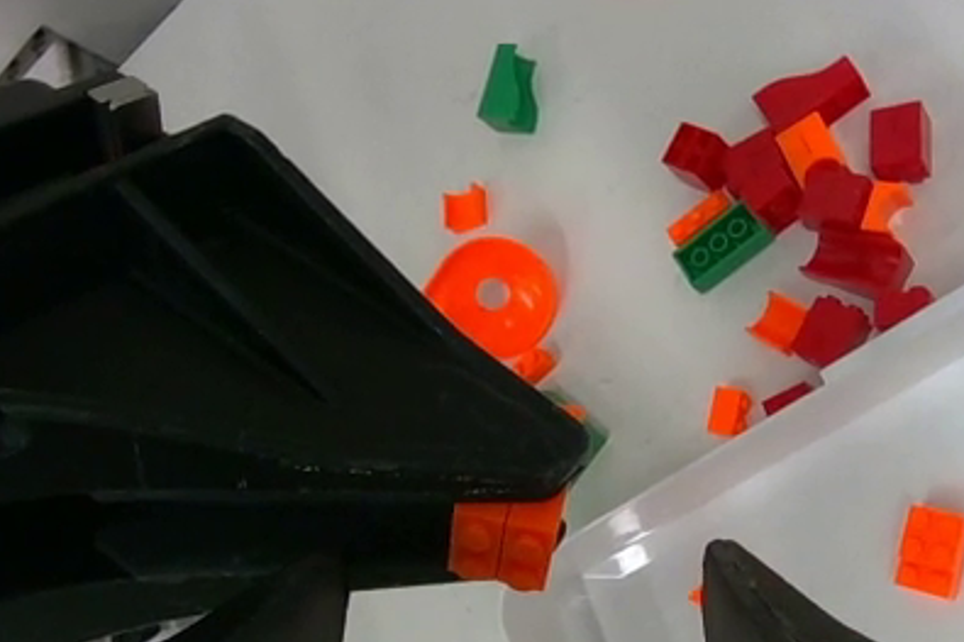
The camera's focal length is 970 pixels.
Rotate the picture 90 degrees clockwise: which edge, top or bottom, is the small orange brick located at column 733, row 403 now closer to?
A: bottom B: top
A

A tool is carried from the bright orange lego located at column 933, row 550 straight over to the small orange brick located at column 733, row 403. Does it head right or left in the picture?
A: left B: right
A

Going from the top of the image toward the bottom, which do you get to later: the small orange brick located at column 733, row 403 or the bright orange lego located at column 933, row 550?
A: the bright orange lego B: the small orange brick
A

